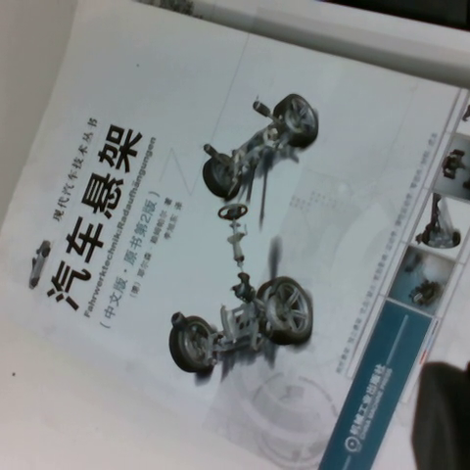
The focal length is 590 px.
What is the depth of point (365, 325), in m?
0.27
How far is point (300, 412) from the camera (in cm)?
28.3
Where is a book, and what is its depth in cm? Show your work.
Location: (254, 224)
Opposite edges: (222, 435), (321, 52)
Apparent size = √((321 - 222)² + (435 - 52)²) = 396 px
Real size ≈ 19.4 cm
Distance from the camera = focal length · real size / apparent size = 590 · 19.4 / 396 = 28.9 cm
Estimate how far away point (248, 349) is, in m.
0.29
